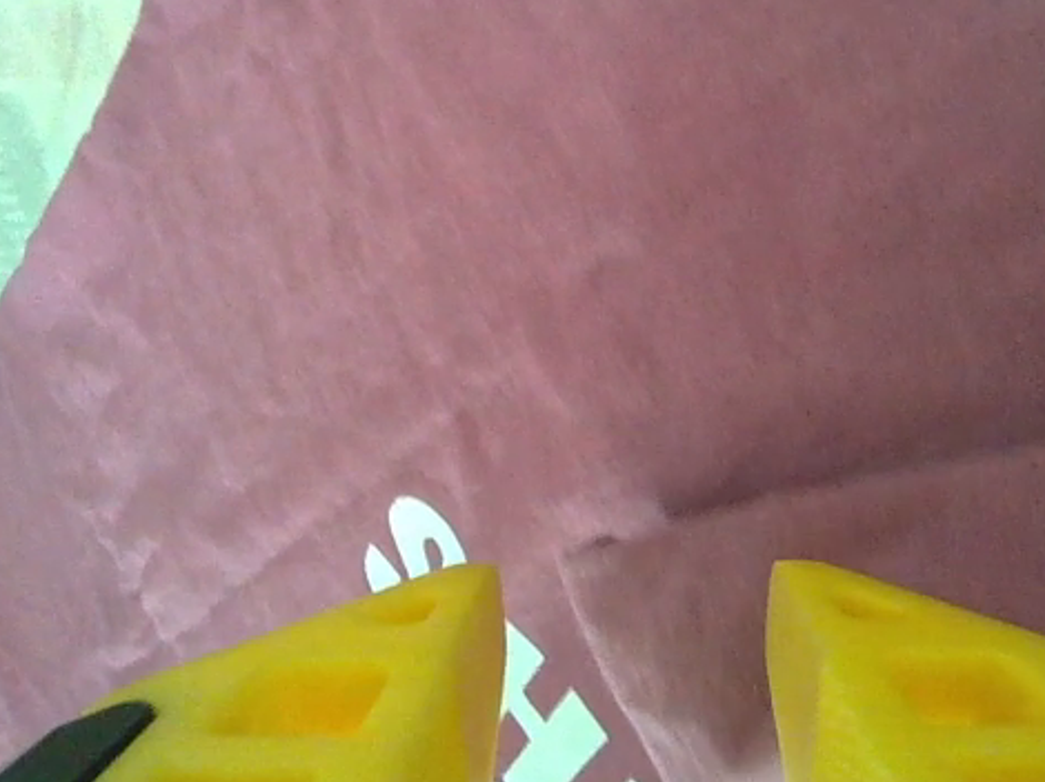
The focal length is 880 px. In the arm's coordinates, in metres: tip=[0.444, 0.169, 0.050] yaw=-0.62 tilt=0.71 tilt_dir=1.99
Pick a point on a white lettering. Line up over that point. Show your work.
White lettering: at (412, 538)
Spot straight below the gripper: (777, 510)
Gap right in the picture ~ -0.081 m
Gap up in the picture ~ -0.026 m
Picture right, in the arm's axes = (cos(yaw), sin(yaw)) = (cos(-0.62), sin(-0.62)) = (0.814, -0.581)
Picture up, in the arm's axes = (-sin(yaw), cos(yaw)) = (0.581, 0.814)
Move = gap right * picture right + gap up * picture up = -0.081 * (0.814, -0.581) + (-0.026) * (0.581, 0.814) = (-0.081, 0.026) m
Goal = tip + move = (0.444, 0.169) + (-0.081, 0.026) = (0.363, 0.195) m
Distance to move = sqrt((-0.081)**2 + 0.026**2) = 0.085 m
Lined up before the move (within 0.02 m)? 0.085 >= 0.02, so no
